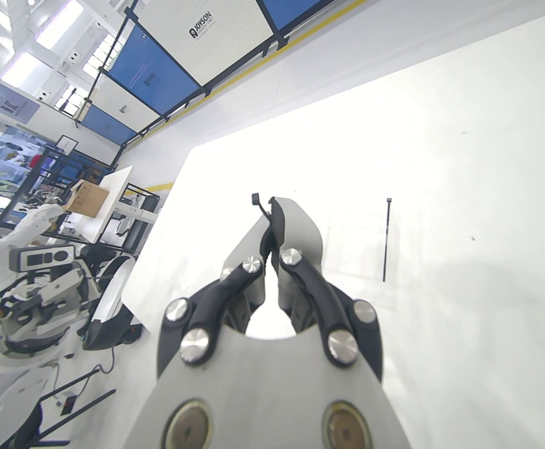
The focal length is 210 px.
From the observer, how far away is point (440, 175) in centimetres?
24.1

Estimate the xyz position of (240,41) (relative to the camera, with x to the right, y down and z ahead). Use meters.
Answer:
(-0.395, -1.899, 2.089)

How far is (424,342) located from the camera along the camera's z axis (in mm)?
192

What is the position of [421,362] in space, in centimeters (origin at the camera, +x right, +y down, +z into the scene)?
(14.3, 14.6, 18.8)

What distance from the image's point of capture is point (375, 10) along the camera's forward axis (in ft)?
4.654

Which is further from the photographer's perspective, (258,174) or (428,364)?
(258,174)

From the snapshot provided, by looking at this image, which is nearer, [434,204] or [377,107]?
[434,204]

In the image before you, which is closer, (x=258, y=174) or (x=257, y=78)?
(x=258, y=174)

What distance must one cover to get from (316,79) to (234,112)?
0.956 metres

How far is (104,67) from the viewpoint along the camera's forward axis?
8.935 ft

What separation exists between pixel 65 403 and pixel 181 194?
2.996 meters

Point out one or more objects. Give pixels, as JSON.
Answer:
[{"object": "black zip tie", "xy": [257, 203]}]

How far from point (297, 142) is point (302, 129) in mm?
34

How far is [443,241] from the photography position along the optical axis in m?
0.215

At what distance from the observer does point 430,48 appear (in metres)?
1.081

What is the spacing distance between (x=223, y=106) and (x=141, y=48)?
129.2 cm

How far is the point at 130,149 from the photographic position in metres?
4.064

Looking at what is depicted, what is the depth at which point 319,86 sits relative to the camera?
1.484 m
